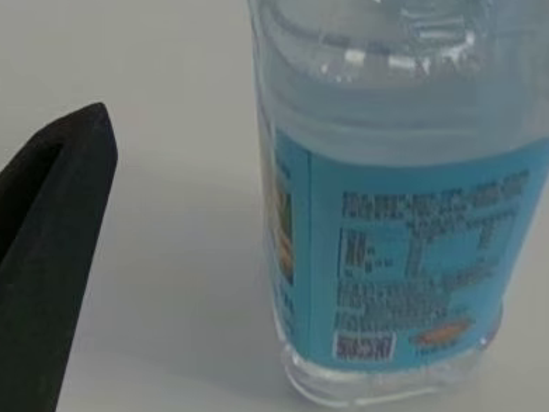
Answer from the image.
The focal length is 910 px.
**Question:** Could you estimate how far pixel (195,134) is from the camera?
1: 11.3 inches
2: 6.3 inches
3: 20.2 inches
**Answer:** 1

**Question:** Estimate how far from the lens pixel (298,96) is.
1: 2.9 inches
2: 5.6 inches
**Answer:** 2

**Question:** Report the depth value at pixel (173,139).
1: 2.6 inches
2: 5.4 inches
3: 11.3 inches
4: 23.6 inches
**Answer:** 3

**Question:** I need the depth offset of pixel (528,184) relative to pixel (501,6), please.
1: 1.3 inches
2: 0.7 inches
3: 0.3 inches
**Answer:** 1

**Question:** How far off is pixel (41,371) from pixel (528,184)?
1: 0.7 inches
2: 2.2 inches
3: 3.9 inches
4: 1.2 inches
**Answer:** 3

